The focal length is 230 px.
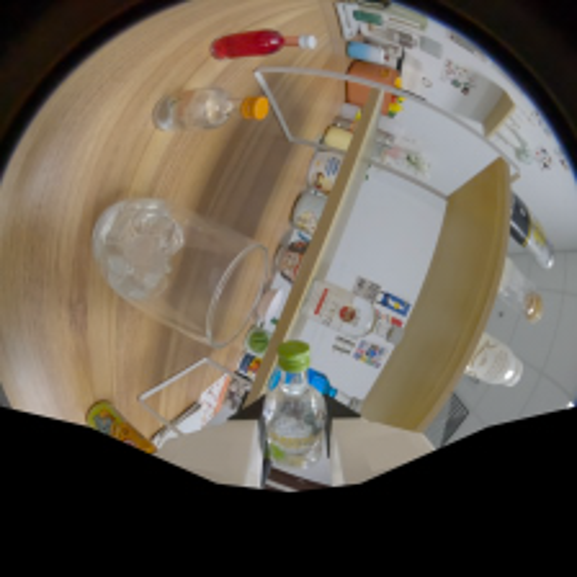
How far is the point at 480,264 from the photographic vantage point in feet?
0.552

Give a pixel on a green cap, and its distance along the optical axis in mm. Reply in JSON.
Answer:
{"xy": [292, 356], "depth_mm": 99}

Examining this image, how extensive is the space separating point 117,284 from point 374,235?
6.594 feet

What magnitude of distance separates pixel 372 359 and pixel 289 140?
2003mm

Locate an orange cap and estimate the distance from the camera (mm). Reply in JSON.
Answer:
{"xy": [256, 109], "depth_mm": 104}

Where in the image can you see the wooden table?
(91,142)

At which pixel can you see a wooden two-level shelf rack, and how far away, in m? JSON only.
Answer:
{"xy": [336, 220], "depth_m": 0.177}

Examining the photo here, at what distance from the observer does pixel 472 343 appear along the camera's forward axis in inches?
5.72

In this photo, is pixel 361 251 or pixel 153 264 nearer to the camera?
pixel 153 264

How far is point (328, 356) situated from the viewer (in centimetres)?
203.7

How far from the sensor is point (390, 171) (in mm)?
326

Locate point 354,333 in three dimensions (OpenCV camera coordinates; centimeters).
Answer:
(5.8, 3.8, 19.0)

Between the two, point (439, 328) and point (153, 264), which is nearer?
point (153, 264)

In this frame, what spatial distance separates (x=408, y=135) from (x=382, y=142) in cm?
80.1

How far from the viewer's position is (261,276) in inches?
5.52

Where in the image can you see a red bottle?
(261, 42)

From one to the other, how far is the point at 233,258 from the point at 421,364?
0.818 feet

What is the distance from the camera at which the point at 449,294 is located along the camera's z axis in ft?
0.735

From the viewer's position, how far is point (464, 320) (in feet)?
0.560

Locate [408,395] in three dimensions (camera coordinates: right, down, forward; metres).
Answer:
(0.143, 0.126, 0.221)

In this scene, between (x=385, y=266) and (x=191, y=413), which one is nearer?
(x=191, y=413)

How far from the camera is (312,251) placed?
17.3 centimetres
